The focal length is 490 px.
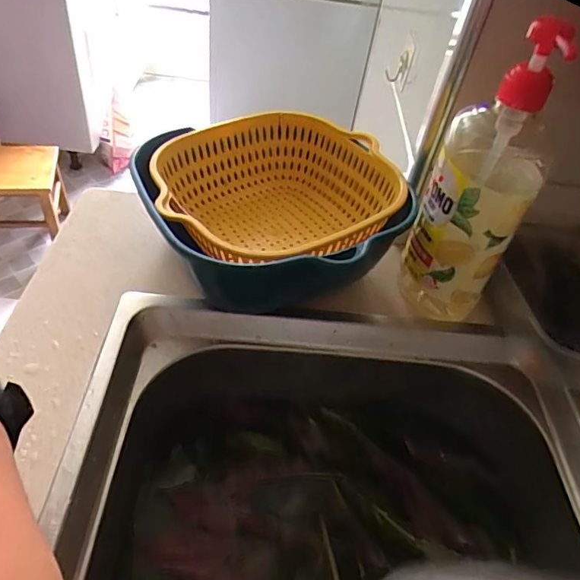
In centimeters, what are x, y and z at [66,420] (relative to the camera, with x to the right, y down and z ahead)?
(-17.3, 10.1, 38.2)

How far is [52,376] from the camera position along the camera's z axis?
0.41 m

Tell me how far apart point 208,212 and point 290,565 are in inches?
14.33

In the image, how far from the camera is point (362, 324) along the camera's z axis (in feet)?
1.59

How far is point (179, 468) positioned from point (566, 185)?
501 mm

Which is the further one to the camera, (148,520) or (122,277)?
(122,277)

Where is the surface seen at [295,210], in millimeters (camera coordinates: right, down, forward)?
(6, -96, 581)

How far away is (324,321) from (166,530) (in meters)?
0.23

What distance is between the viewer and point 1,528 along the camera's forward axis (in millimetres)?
173

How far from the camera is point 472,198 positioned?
0.40 metres

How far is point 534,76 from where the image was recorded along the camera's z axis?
1.201 ft

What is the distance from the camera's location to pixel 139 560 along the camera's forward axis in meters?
0.41

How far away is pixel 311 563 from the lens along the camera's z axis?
0.43 meters

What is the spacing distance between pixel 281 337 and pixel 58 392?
20.1 cm

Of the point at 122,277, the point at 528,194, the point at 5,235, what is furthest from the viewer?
the point at 5,235

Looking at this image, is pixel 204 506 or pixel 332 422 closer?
pixel 204 506

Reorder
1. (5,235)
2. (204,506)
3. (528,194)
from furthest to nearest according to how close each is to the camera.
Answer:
(5,235) > (204,506) > (528,194)

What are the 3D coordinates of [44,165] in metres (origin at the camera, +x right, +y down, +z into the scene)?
(-0.769, -0.391, 1.503)

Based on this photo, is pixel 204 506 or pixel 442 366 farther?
pixel 442 366

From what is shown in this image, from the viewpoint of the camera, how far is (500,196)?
0.39m

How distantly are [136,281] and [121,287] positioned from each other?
1.6cm

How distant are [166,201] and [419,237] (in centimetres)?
24.2

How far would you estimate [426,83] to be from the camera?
663 mm
